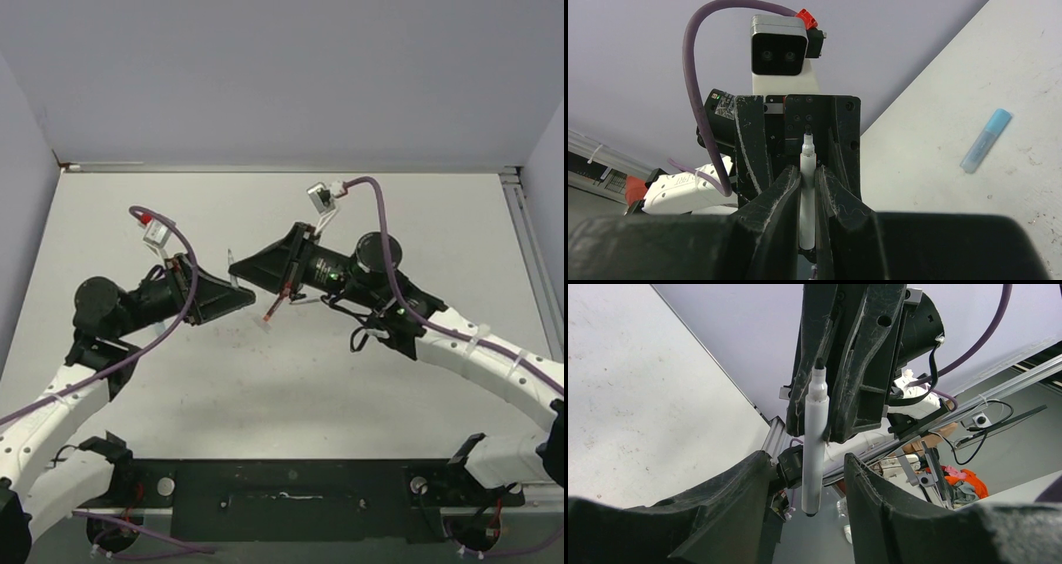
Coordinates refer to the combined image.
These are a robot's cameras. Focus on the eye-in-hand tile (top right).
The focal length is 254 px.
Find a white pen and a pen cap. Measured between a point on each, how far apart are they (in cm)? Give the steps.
White pen: at (806, 154), depth ≈ 14.4 cm
Pen cap: at (997, 122), depth ≈ 41.7 cm
Offset across the image ≈ 31.3 cm
Depth offset = 41.7 - 14.4 = 27.3 cm
Straight-line distance = √(offset across the image² + depth offset²) = √(31.3² + 27.3²) = 41.5 cm
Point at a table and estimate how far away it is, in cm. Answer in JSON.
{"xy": [946, 193], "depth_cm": 44.1}
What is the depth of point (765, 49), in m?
0.194
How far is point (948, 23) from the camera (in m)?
0.634
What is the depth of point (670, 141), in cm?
64.3
